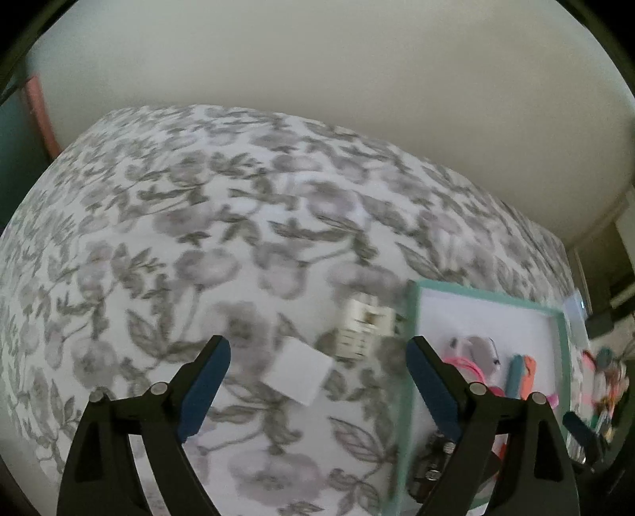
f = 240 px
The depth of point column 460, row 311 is 23.2 cm.
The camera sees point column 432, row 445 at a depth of 14.7 cm.
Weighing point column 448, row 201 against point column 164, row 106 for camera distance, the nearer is point column 448, row 201.
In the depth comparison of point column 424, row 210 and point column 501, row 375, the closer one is point column 501, row 375.
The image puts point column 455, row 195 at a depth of 33.5 cm.
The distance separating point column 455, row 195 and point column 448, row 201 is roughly 3.2 cm.
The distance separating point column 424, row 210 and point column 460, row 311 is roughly 14.6 cm.
